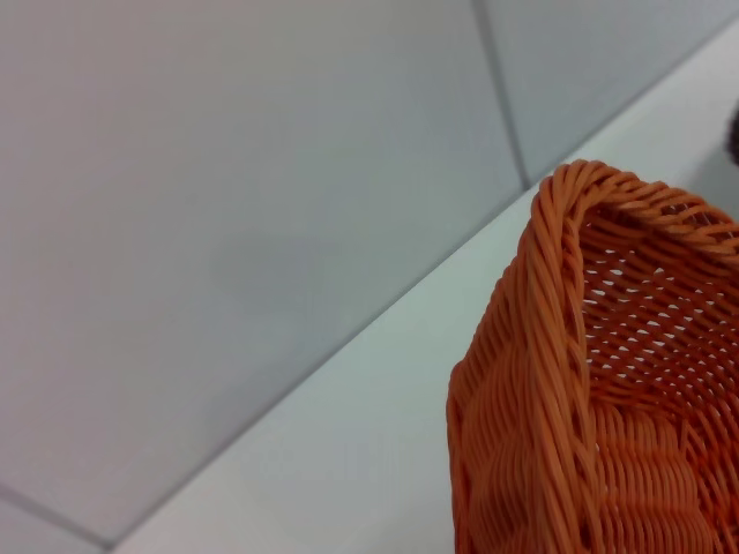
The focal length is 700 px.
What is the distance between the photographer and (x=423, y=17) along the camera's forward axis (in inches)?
16.39

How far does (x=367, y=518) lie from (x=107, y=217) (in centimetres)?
24.1

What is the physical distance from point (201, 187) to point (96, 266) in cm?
7.1

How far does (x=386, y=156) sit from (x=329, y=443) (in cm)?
20.3

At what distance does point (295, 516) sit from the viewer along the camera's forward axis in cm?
47.0

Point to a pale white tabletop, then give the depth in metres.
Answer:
(348,463), 0.478 metres

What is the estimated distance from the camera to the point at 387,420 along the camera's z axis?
48.6cm

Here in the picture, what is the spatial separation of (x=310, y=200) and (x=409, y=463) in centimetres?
18.2

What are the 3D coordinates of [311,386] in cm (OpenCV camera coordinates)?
(-3.9, 8.1, 53.7)

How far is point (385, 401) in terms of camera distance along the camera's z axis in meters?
0.497

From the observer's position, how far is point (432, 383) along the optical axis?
48.8 centimetres

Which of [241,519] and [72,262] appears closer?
[72,262]

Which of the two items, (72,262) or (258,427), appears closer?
(72,262)

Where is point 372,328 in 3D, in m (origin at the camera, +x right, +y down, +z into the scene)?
(0.008, 0.038, 0.545)

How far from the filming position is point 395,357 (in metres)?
0.517

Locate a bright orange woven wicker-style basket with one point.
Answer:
(601, 382)

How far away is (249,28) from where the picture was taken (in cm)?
35.6

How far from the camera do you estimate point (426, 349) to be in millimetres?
509
